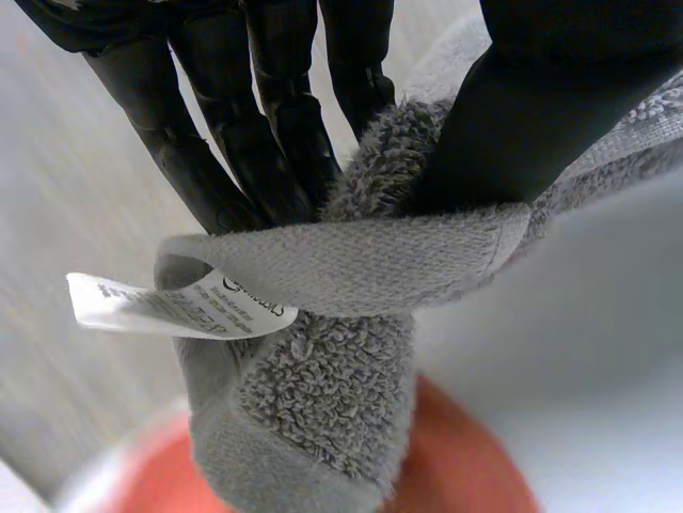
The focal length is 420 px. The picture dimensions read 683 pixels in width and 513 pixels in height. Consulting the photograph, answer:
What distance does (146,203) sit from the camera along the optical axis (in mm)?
482

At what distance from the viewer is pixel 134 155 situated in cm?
47.1

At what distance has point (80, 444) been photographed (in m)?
0.489

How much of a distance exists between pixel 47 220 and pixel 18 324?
0.386ft

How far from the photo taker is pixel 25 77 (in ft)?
1.398

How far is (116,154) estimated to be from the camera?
1.524ft

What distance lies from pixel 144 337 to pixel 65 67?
30.6cm

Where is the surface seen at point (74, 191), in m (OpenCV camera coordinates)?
(-0.294, -0.075, 0.455)

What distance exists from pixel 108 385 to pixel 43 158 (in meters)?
0.264

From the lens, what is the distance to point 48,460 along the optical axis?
0.479 meters

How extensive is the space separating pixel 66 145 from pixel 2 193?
0.080 metres

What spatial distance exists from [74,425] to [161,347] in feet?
0.424

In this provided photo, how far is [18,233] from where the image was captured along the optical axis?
0.441m

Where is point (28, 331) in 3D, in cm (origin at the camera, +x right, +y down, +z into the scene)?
(-34.6, 7.9, 45.6)

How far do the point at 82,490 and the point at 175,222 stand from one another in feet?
1.057

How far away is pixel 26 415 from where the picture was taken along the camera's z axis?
46.6cm

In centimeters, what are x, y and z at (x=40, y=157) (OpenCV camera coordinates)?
(-32.0, -10.8, 43.9)

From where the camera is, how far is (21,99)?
427 millimetres
